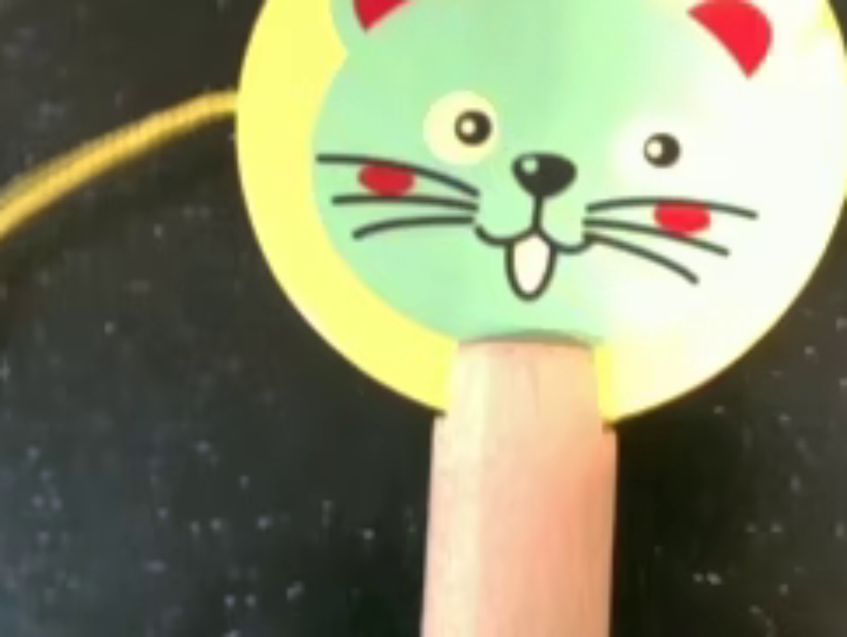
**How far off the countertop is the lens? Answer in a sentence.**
It's 4.2 inches up.

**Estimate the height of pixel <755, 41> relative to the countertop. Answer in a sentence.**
Its height is 0.7 inches.

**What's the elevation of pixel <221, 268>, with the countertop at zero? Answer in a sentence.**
It's 0.0 inches up.

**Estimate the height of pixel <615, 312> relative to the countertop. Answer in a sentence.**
Its height is 0.7 inches.

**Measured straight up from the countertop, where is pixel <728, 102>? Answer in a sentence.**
It's 0.7 inches up.

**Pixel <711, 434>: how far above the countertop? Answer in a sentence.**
Its height is 0.0 inches.

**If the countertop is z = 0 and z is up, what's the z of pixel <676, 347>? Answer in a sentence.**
Its height is 0.6 inches.

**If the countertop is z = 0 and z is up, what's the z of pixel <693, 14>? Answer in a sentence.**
Its height is 0.8 inches.

